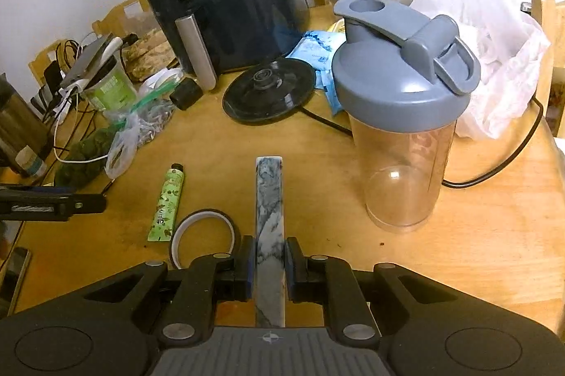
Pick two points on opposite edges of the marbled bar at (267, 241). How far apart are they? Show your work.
True size ≈ 1.4 cm
Edge pixels: (255, 241), (284, 241)
Apparent size = 284 - 255 = 29 px
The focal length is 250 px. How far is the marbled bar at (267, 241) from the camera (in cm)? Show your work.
Depth = focal length * true size / apparent size = 250 * 1.4 / 29 = 12.1 cm
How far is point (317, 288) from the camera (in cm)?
8.1
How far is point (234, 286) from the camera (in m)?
0.081
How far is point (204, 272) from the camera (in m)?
0.079
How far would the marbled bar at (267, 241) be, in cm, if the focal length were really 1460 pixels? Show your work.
Depth = focal length * true size / apparent size = 1460 * 1.4 / 29 = 70.5 cm
